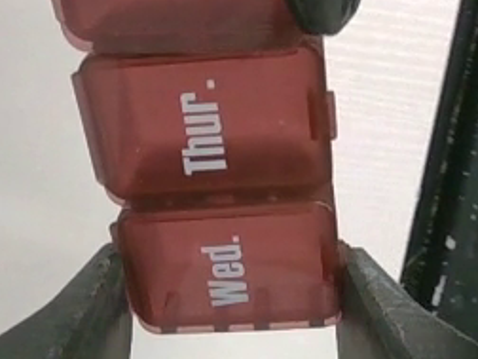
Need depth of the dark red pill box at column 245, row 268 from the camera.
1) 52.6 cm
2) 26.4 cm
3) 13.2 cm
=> 3) 13.2 cm
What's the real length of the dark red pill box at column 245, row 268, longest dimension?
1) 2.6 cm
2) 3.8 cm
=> 2) 3.8 cm
